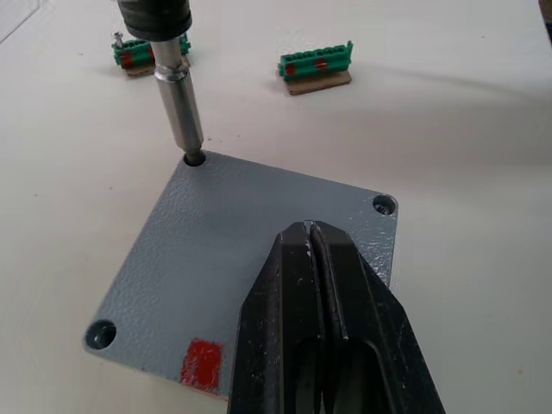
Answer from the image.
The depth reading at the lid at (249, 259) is 96 mm.
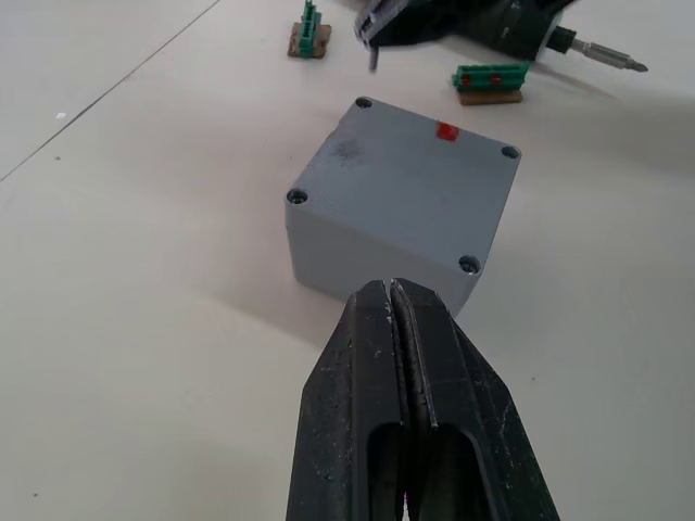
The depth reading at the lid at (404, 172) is 166 mm.
